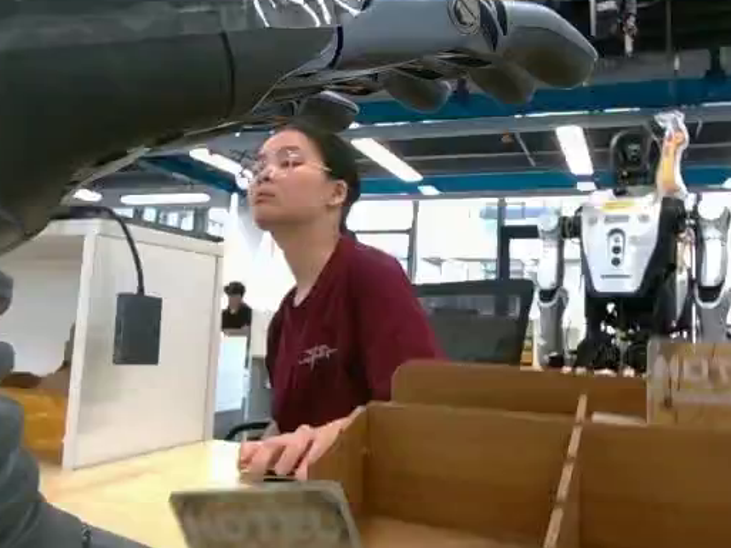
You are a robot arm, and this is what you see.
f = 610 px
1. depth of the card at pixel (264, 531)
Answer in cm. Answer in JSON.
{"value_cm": 16.2}
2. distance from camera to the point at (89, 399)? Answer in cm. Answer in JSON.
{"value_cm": 58.7}
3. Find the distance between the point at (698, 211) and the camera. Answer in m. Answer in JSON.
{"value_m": 1.458}
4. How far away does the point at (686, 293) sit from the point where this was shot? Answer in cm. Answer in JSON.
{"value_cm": 149.7}
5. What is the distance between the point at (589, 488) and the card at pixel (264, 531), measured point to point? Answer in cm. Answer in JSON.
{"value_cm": 13.2}
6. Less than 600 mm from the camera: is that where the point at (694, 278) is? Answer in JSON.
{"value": false}
